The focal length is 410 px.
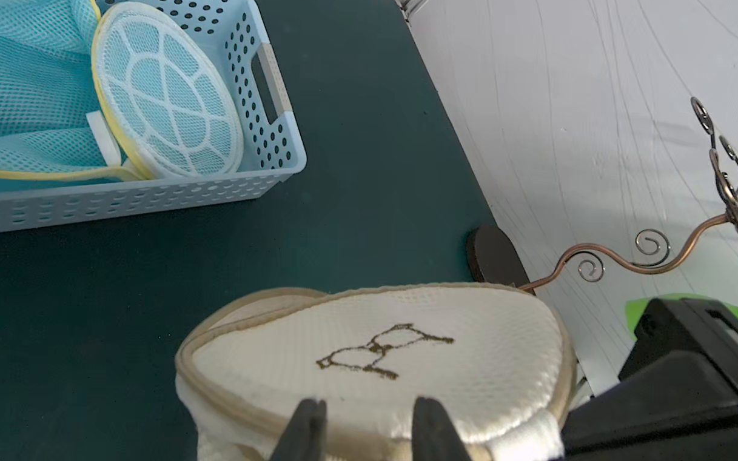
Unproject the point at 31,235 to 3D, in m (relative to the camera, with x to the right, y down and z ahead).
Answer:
(-0.262, 0.002, 0.320)

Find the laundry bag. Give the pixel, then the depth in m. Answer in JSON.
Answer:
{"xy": [364, 344], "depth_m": 0.155}

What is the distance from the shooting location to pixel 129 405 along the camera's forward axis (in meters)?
0.326

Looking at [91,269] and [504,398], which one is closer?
[504,398]

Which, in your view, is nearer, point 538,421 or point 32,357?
point 538,421

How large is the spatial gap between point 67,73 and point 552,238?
2.351 ft

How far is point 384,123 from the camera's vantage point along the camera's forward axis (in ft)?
2.077

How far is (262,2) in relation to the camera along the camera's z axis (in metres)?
0.557

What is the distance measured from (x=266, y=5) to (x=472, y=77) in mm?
416

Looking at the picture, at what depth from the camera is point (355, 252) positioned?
1.683ft

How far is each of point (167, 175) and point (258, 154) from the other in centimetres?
12.3

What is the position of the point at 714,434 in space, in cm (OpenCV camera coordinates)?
(9.5, 5.2, 11.7)

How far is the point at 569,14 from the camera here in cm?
64.4

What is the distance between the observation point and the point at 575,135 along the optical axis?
0.672 metres

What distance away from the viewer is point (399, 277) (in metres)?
0.545

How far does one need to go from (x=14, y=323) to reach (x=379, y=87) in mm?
534

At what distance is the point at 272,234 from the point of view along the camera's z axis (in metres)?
0.449
